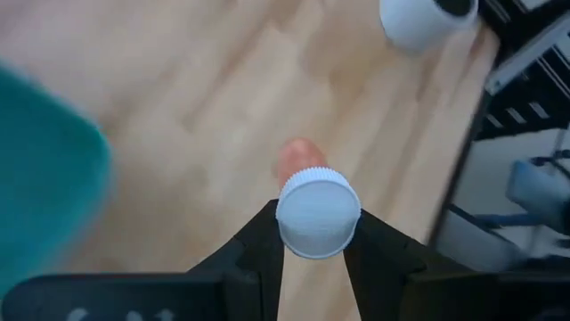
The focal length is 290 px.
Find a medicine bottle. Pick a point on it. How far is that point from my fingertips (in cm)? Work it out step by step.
Where the fingertips would meet: pixel (314, 213), depth ≈ 11.0 cm
Medicine bottle: pixel (318, 212), depth ≈ 8.8 cm
Forward = object depth - fingertip depth = 8.8 - 11.0 = -2.2 cm
Right of the fingertips ≈ -0.1 cm
Down from the fingertips ≈ -0.4 cm
Total distance = √(forward² + right² + down²) = √((-2.2)² + (-0.1)² + (-0.4)²) = 2.2 cm
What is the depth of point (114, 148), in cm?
24.7
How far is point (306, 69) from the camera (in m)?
0.327
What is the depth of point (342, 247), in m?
0.091
